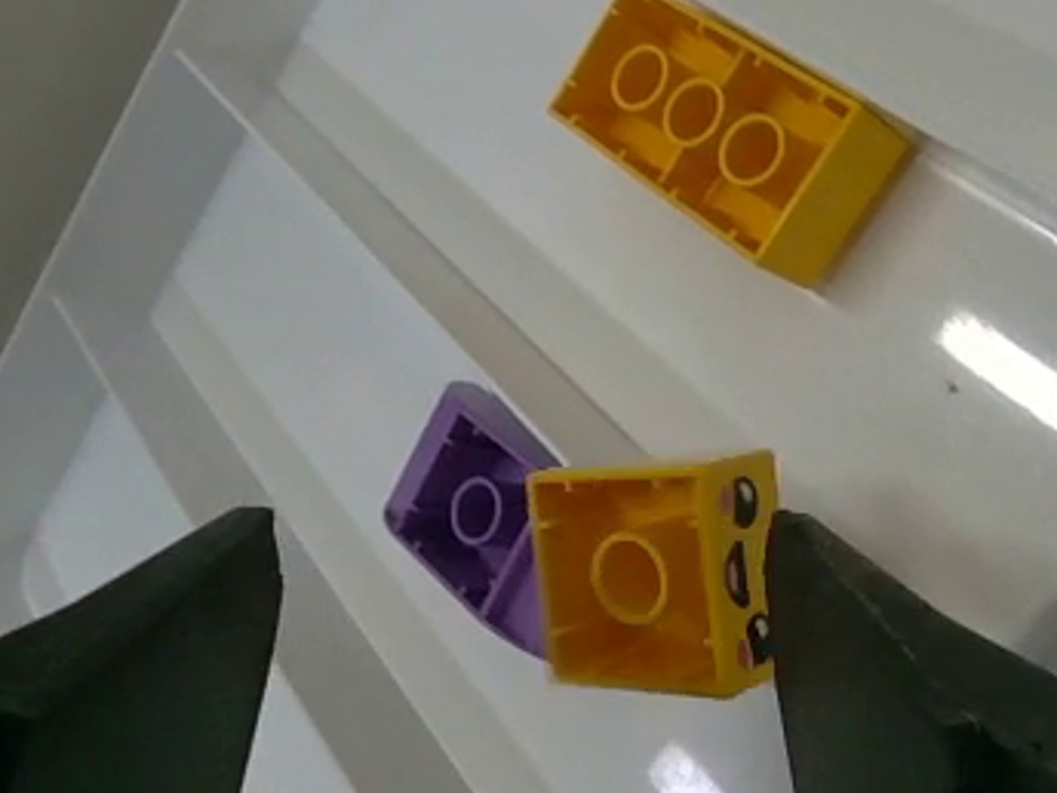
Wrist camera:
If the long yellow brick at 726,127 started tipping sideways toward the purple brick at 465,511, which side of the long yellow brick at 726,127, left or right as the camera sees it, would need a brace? Left.
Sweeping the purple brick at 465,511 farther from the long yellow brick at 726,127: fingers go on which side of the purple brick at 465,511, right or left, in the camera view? Right.
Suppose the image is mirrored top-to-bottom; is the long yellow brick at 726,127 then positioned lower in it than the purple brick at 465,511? Yes.
